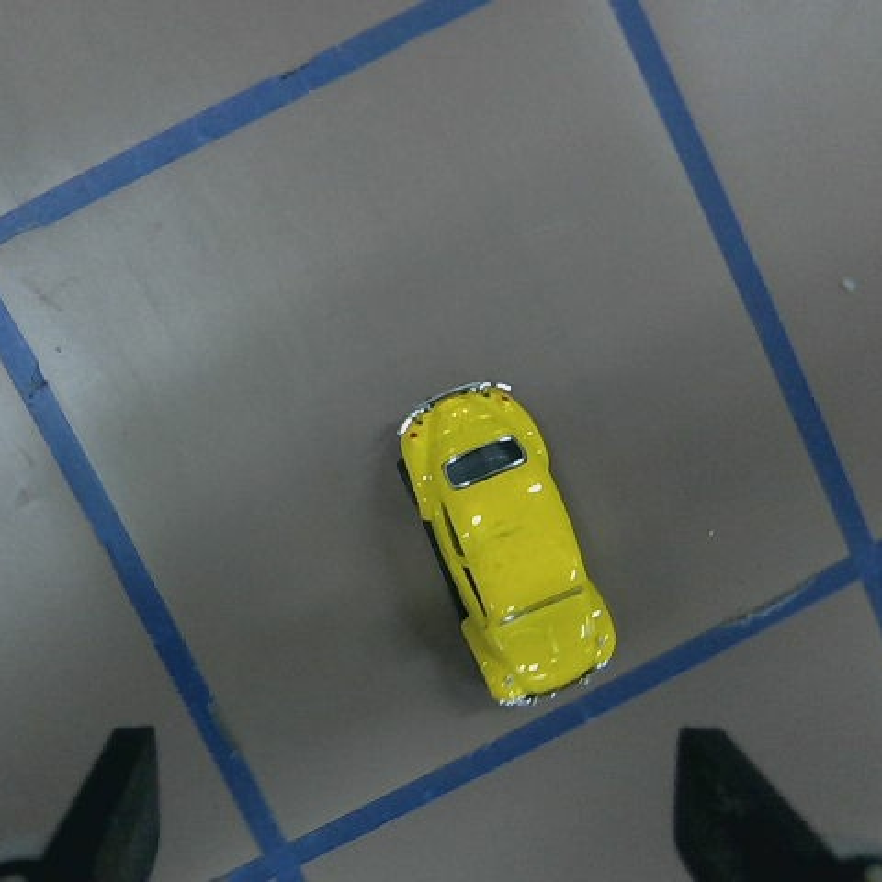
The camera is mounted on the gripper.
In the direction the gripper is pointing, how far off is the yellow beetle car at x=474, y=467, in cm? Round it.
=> 11 centimetres
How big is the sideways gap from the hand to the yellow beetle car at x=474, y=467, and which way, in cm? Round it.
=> right by 3 centimetres
